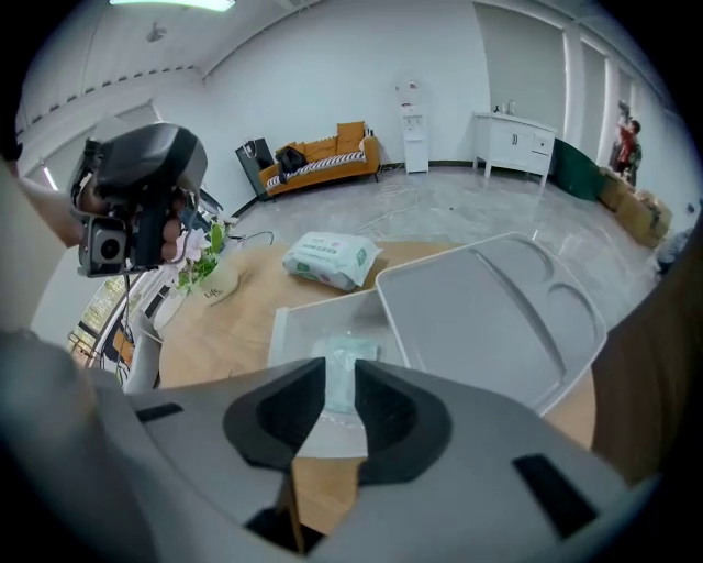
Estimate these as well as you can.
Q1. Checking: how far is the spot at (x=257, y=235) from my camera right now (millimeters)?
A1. 1855

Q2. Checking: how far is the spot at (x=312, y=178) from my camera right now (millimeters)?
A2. 2085

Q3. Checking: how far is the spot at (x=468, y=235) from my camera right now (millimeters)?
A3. 967

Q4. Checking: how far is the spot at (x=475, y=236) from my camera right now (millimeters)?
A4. 942

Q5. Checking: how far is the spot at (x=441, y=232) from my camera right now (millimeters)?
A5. 1057

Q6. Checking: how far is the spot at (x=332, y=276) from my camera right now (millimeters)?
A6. 312

